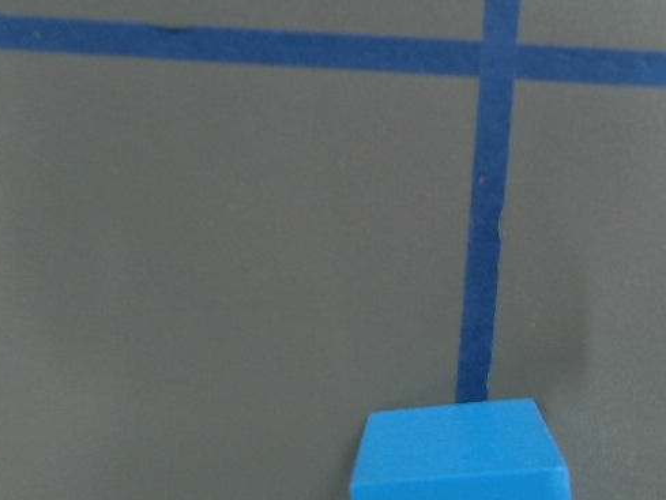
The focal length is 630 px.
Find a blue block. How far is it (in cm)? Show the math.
Location: (461, 488)
Edge pixels: (350, 488), (569, 488)
Apparent size = 569 − 350 = 219 px
True size ≈ 4.5 cm
Distance = focal length × true size / apparent size = 630 × 4.5 / 219 = 12.9 cm
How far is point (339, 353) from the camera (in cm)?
18.7
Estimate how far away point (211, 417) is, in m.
0.190
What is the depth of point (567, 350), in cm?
18.3
